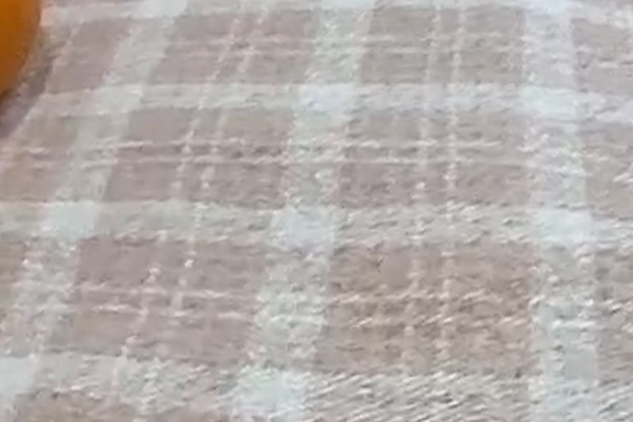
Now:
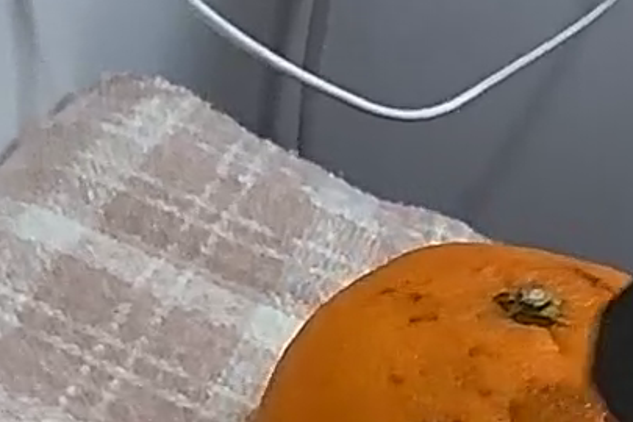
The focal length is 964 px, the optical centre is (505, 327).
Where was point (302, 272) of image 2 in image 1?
out of view
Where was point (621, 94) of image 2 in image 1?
out of view
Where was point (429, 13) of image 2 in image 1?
out of view
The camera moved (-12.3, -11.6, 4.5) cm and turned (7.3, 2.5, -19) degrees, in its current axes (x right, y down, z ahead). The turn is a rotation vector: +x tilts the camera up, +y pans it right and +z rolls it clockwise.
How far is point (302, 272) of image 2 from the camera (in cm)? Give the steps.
In image 1: out of view, so can't triangulate
Estimated depth: about 18.3 cm
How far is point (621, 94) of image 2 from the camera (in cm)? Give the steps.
In image 1: out of view, so can't triangulate
Estimated depth: about 37.1 cm
